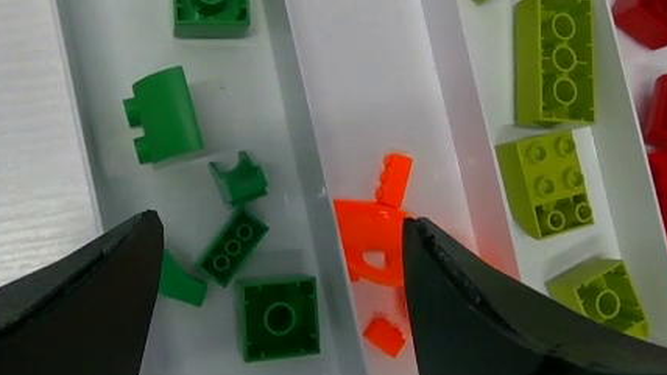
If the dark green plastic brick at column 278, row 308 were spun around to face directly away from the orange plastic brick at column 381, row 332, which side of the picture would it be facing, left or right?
left
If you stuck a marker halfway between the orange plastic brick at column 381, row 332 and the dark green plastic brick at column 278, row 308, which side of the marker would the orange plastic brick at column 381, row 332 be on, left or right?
right
